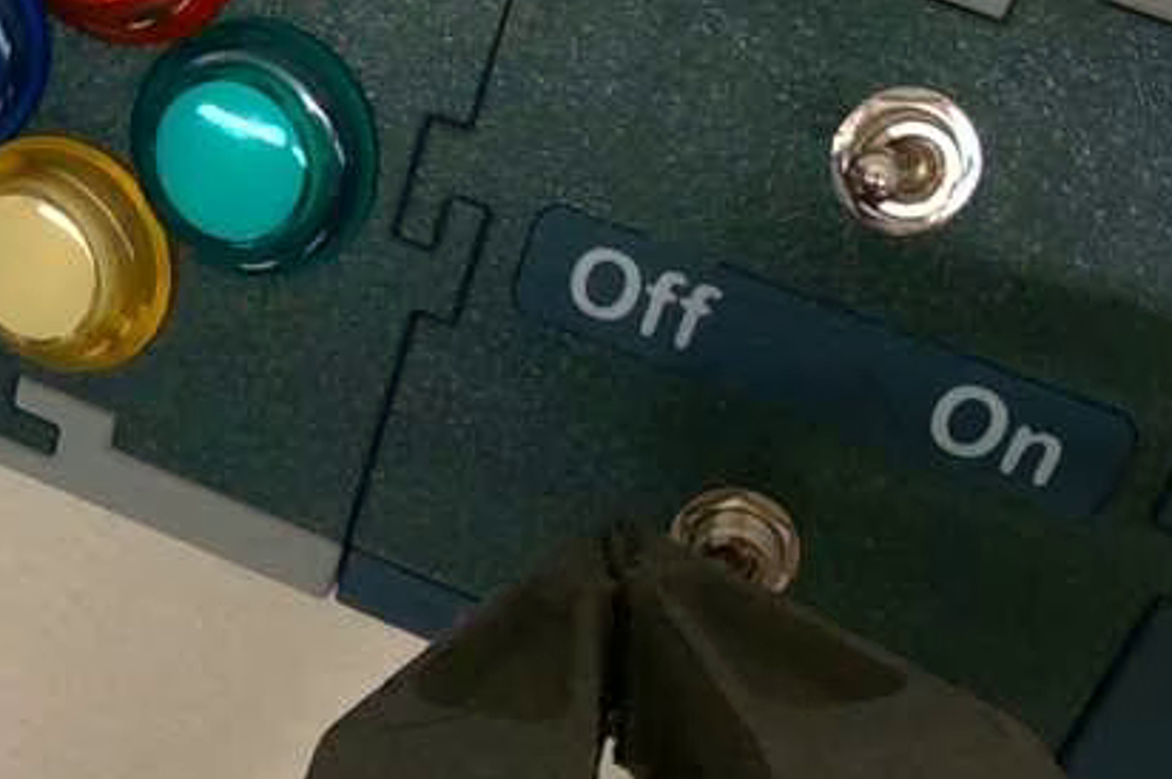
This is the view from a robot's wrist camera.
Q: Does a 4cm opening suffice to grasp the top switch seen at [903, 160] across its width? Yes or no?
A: Yes.
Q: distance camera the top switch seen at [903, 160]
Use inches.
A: Approximately 5.5in.
